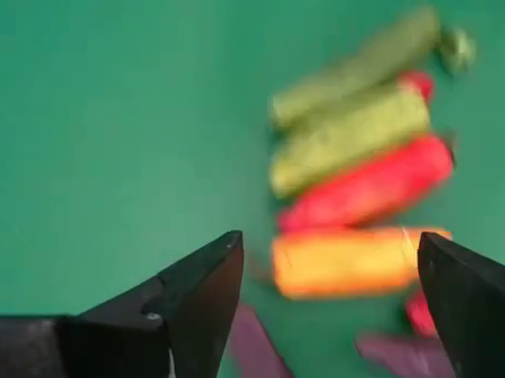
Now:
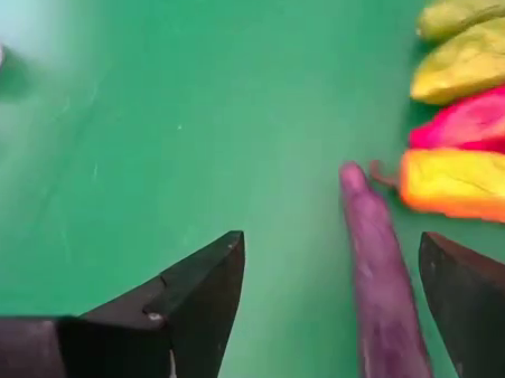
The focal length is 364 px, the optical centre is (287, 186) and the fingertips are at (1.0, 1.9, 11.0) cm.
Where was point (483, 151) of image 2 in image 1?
[336, 230]
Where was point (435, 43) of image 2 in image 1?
[286, 131]
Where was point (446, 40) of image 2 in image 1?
[295, 127]
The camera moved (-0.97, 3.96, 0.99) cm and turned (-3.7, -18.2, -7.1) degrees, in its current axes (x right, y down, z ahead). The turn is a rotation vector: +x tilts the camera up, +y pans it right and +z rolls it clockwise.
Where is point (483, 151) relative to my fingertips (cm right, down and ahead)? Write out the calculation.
In image 1: (336, 230)
Lens distortion: small
Without the rotation = (336, 230) rotated by (3.7, 18.2, 7.1) degrees = (457, 223)
Parallax in y = 223 - 151 = 72 px
Pixels from centre = 223 - 186 = 37 px
Depth = (focal length × move down - pixels from centre × move ahead) / parallax = (364 × 3.96 - 37 × 0.99) / 72 = (1441.44 - 36.63) / 72 = 1404.81 / 72 = 19.5 cm
Right of the camera = (x - centre x) × depth / focal length = (483 - 287) × 19.5 / 364 = 10.5 cm
Down from the camera = (y - centre y) × depth / focal length = (151 - 186) × 19.5 / 364 = -1.9 cm
Offset = (right, down, depth) - fingertips = (10.5, -1.9, 19.5) - (1.0, 1.9, 11.0) = (9.5, -3.8, 8.5) cm
Is that point where the fingertips would close? no
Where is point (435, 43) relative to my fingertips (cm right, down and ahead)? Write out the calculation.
In image 1: (286, 131)
Lens distortion: small
Without the rotation = (286, 131) rotated by (3.7, 18.2, 7.1) degrees = (415, 111)
Parallax in y = 111 - 43 = 68 px
Pixels from centre = 111 - 186 = -75 px
Depth = (focal length × move down - pixels from centre × move ahead) / parallax = (364 × 3.96 - (-75) × 0.99) / 68 = (1441.44 - (-74.25)) / 68 = 1515.69 / 68 = 22.3 cm
Right of the camera = (x - centre x) × depth / focal length = (435 - 287) × 22.3 / 364 = 9.1 cm
Down from the camera = (y - centre y) × depth / focal length = (43 - 186) × 22.3 / 364 = -8.8 cm
Offset = (right, down, depth) - fingertips = (9.1, -8.8, 22.3) - (1.0, 1.9, 11.0) = (8.1, -10.7, 11.3) cm
Is that point where the fingertips would close? no
